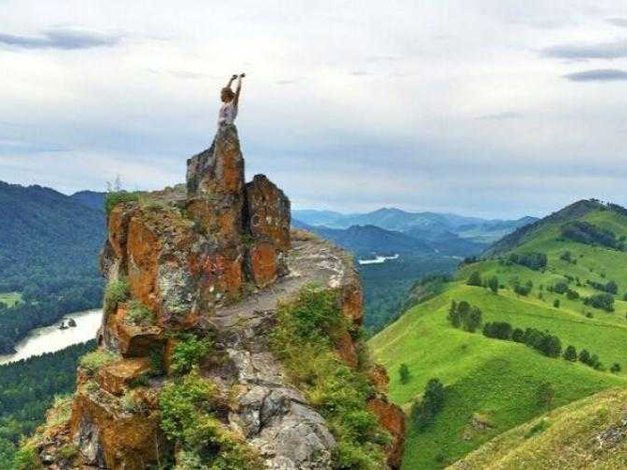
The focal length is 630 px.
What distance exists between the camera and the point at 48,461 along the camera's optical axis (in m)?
22.1

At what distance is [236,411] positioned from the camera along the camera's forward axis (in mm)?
19002

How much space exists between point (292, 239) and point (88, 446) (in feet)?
46.8

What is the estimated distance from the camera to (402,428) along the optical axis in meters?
24.5

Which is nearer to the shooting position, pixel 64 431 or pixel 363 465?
pixel 363 465

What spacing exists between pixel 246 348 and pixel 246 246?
5.72 m

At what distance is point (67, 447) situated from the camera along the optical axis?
21974 mm

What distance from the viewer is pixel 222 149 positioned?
2681cm

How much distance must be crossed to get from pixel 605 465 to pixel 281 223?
49.3 metres

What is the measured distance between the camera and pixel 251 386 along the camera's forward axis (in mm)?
19938

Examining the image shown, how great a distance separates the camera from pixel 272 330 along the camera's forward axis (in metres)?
22.6

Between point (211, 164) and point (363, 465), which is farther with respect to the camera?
point (211, 164)

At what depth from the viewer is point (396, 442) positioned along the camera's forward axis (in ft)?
78.0

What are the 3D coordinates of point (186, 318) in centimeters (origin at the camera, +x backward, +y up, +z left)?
(-2192, -285, 434)

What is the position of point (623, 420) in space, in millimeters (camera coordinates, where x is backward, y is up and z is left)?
(-69119, -20798, -34709)

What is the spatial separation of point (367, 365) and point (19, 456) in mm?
12425

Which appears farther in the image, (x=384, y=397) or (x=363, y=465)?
(x=384, y=397)

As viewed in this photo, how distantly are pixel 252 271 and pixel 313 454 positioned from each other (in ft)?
32.5

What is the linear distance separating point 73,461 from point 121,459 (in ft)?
9.04

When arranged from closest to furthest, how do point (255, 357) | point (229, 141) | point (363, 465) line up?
point (363, 465) → point (255, 357) → point (229, 141)

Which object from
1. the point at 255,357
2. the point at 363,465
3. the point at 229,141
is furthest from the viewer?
the point at 229,141

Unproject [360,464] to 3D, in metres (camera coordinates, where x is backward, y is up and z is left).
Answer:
(-18.31, -6.68, -1.37)

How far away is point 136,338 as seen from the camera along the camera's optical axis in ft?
71.1
